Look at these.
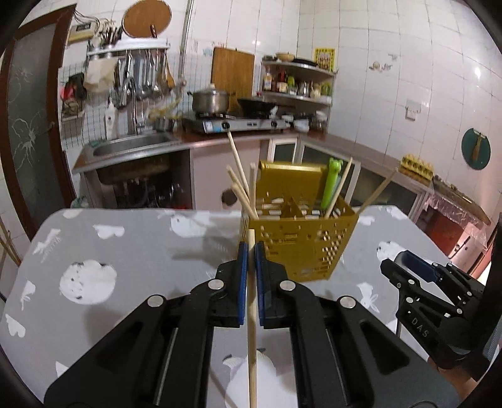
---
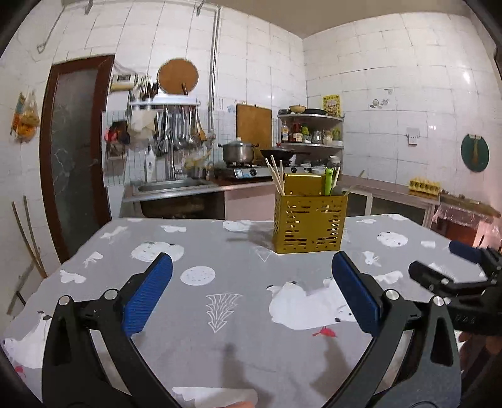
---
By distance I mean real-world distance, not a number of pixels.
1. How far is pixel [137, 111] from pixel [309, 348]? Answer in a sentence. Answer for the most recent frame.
A string stretched from pixel [137, 111] to pixel [309, 348] would measure 154.9 cm.
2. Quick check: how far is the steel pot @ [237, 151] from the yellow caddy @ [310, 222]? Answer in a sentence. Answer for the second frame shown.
From the steel pot @ [237, 151] to the yellow caddy @ [310, 222] it is 113.0 cm.
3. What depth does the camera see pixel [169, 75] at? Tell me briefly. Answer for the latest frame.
The camera sees pixel [169, 75] at a depth of 128.8 cm.
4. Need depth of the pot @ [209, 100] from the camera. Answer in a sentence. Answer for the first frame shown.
Relative to the camera, the pot @ [209, 100] sits at a depth of 108.1 cm.
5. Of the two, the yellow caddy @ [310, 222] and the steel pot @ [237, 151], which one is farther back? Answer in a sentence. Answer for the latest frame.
Of the two, the yellow caddy @ [310, 222] and the steel pot @ [237, 151], the farther is the steel pot.
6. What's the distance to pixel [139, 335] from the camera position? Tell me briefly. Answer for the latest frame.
The camera sees pixel [139, 335] at a depth of 16.7 cm.
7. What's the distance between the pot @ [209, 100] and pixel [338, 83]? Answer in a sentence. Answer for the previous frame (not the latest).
Taking depth into account, the pot @ [209, 100] and pixel [338, 83] are 135.7 cm apart.
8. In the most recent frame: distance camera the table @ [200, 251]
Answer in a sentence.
The z-distance from the camera to the table @ [200, 251] is 40.1 cm.
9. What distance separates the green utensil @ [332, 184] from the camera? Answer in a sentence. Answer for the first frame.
Seen from the camera, the green utensil @ [332, 184] lies at a depth of 27.8 cm.
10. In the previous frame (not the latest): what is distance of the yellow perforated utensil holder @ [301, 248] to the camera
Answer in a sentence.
Along the camera's viewing axis, the yellow perforated utensil holder @ [301, 248] is 24.5 cm out.
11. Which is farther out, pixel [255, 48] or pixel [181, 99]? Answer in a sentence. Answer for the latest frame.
Ranking pixel [255, 48] and pixel [181, 99] by depth, the farther comes out as pixel [255, 48].
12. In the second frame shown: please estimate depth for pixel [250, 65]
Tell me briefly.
The range from the camera to pixel [250, 65] is 171.7 cm.
